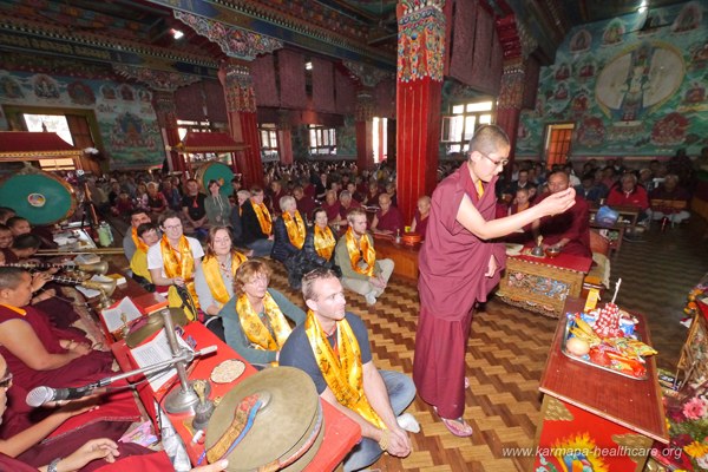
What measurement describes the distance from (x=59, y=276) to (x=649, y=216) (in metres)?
12.2

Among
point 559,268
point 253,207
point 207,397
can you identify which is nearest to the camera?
point 207,397

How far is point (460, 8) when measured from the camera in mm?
5578

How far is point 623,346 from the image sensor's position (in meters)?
2.00

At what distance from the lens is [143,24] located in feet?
28.3

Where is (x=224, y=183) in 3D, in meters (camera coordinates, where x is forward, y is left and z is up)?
(7.12, 3.11, 1.27)

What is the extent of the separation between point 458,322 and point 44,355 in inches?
120

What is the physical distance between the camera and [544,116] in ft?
41.2

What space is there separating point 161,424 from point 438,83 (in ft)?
19.3

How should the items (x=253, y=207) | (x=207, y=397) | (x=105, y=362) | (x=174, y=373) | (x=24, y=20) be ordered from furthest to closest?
(x=24, y=20) > (x=253, y=207) > (x=105, y=362) > (x=174, y=373) > (x=207, y=397)

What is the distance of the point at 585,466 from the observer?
1.74 metres

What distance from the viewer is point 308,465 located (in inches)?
47.6

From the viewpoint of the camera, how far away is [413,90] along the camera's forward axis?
17.4ft

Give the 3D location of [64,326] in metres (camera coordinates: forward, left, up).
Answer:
(3.31, 3.25, -1.01)

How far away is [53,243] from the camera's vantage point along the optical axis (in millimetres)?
4922

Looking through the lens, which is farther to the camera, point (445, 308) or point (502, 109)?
point (502, 109)

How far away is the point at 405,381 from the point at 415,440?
52 centimetres

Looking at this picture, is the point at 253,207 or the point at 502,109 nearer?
the point at 253,207

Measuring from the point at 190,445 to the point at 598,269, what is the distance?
509 centimetres

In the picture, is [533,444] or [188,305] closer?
[533,444]

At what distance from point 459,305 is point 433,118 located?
424 cm

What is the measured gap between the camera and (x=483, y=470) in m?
2.15

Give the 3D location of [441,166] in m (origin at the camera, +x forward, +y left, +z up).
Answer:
(13.38, -3.98, 3.13)
